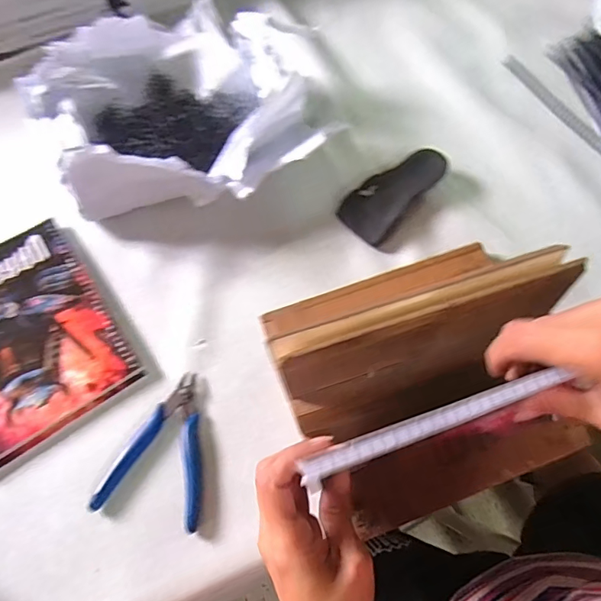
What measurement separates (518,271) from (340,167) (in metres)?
0.282

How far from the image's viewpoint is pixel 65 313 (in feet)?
1.448

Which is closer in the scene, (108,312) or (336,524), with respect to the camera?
(336,524)

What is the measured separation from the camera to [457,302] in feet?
0.924

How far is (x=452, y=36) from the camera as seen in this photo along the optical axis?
592 millimetres

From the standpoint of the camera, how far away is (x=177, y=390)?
0.401 metres

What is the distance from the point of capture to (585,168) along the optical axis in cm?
48.1

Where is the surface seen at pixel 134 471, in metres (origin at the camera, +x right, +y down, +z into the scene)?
(-0.131, 0.137, 0.374)

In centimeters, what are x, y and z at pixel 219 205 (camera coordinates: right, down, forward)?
(-8.0, -9.3, 49.3)

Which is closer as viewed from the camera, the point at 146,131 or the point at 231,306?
the point at 231,306

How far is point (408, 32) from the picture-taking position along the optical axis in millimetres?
602

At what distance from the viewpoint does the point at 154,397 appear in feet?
1.318

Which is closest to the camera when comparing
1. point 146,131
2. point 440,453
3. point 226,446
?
point 440,453

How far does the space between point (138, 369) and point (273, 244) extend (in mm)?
172

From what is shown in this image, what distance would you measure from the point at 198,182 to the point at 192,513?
276 mm

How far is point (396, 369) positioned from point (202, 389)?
0.572ft

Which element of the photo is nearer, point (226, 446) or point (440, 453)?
point (440, 453)

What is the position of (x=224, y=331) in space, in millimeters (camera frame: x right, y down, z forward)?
(-67, 30, 431)

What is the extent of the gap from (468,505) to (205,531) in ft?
2.955

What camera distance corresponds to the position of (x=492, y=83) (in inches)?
21.77

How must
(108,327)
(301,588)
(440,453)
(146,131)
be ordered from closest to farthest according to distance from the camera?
1. (301,588)
2. (440,453)
3. (108,327)
4. (146,131)

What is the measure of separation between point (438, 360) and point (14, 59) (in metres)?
0.638

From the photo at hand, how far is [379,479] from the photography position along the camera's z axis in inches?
13.05
